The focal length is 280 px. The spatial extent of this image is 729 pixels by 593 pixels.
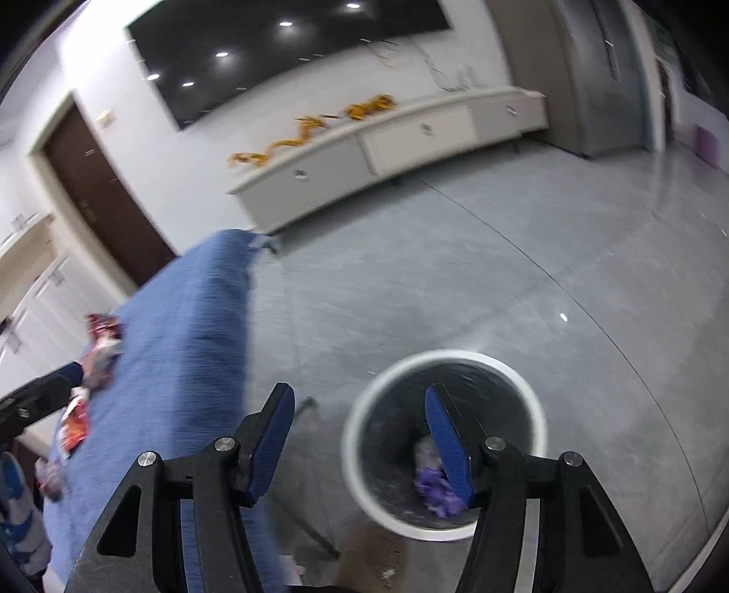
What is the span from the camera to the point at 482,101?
3.399 ft

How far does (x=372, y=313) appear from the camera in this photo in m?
0.86

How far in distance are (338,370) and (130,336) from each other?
0.54 meters

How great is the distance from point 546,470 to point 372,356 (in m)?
0.70

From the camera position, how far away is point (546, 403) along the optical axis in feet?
1.64

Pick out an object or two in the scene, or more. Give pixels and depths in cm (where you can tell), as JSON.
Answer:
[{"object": "crinkly purple wrapper", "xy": [437, 490], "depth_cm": 35.5}, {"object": "soft clear plastic bag", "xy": [426, 449]}]

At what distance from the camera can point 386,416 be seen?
39.9 centimetres

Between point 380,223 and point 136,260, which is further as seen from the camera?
point 136,260

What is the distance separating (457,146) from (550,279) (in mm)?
936

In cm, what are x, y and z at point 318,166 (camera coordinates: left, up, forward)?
(19.5, 68.8, 113.1)

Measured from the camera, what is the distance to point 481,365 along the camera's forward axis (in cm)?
35.0

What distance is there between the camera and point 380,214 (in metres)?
1.26

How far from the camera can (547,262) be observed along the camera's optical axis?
738 millimetres

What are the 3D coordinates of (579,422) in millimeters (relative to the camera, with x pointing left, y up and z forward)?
(-473, -227, 438)

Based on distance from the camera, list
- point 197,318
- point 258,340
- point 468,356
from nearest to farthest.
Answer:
point 197,318
point 468,356
point 258,340

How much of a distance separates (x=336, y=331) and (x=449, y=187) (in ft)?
3.04

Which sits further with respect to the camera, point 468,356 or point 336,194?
point 336,194

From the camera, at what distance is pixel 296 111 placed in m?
1.14
